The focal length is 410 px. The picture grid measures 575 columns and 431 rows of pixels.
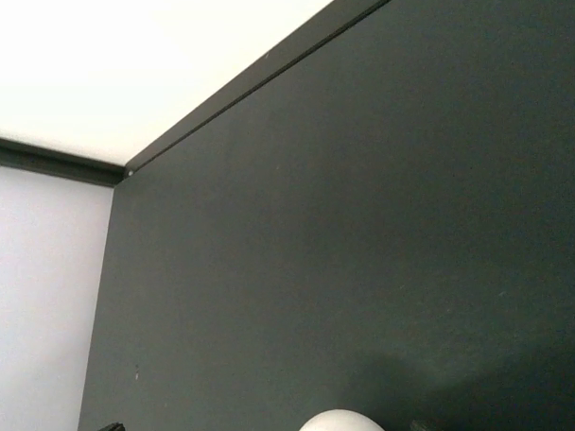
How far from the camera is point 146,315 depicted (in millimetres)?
318

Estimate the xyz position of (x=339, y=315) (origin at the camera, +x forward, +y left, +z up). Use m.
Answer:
(0.145, -0.018, -0.035)

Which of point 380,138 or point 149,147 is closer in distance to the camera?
point 380,138

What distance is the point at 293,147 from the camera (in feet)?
0.614

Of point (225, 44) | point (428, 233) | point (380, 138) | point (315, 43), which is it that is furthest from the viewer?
point (225, 44)

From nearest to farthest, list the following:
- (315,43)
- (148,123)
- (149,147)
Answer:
(315,43), (148,123), (149,147)

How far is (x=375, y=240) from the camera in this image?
0.137 m

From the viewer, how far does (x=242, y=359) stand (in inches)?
7.52

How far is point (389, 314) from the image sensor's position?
0.128 meters

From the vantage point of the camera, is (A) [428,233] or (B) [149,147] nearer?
(A) [428,233]

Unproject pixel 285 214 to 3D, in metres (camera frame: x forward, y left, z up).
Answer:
(0.183, 0.001, 0.001)

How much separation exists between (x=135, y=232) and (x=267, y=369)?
25.8cm

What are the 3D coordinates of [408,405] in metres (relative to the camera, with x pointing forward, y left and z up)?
(0.117, -0.034, -0.053)

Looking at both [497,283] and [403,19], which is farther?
[403,19]

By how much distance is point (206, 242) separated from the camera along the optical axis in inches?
9.69

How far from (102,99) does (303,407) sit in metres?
0.302

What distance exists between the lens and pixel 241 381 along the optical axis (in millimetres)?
188

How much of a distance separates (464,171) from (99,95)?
1.017 ft

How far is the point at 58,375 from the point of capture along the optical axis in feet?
1.618

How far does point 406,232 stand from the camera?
5.05 inches

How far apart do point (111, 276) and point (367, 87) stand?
38.3 cm

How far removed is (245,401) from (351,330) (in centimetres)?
7.5

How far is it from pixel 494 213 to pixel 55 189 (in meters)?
0.538
